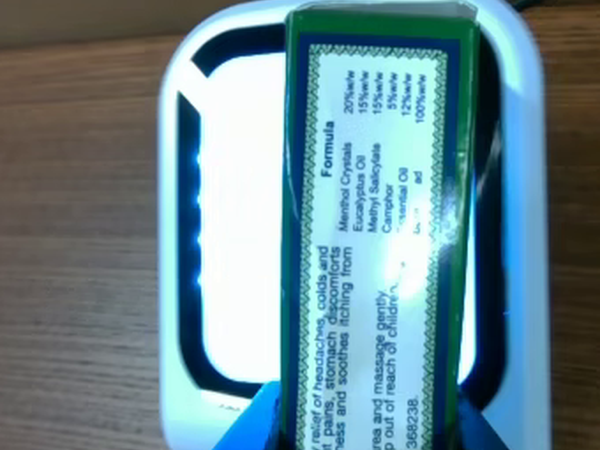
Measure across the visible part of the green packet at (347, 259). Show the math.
True span ≈ 2.4 cm
Opposite edges: (282, 258), (464, 263)
Span in the image = √((464 − 282)² + (263 − 258)²) = 182 px
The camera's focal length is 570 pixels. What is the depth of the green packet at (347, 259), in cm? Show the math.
Depth = focal length × true span ÷ span in the image = 570 × 2.4 ÷ 182 = 7.5 cm
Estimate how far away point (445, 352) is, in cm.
7.5
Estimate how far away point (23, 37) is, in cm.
28.8
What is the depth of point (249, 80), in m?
0.133
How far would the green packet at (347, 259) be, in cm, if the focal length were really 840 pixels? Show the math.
Depth = focal length × true span ÷ span in the image = 840 × 2.4 ÷ 182 = 11.1 cm
